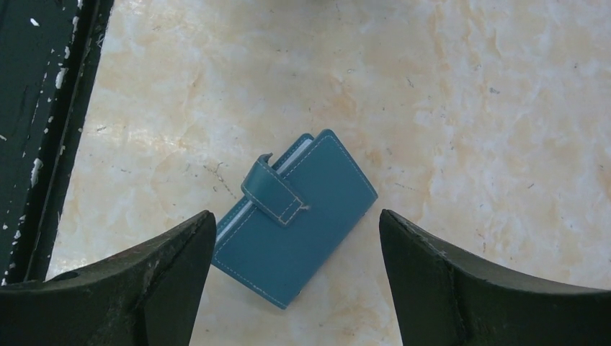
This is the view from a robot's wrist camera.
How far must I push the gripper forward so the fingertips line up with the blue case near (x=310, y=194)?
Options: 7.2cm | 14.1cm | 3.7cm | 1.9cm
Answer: 3.7cm
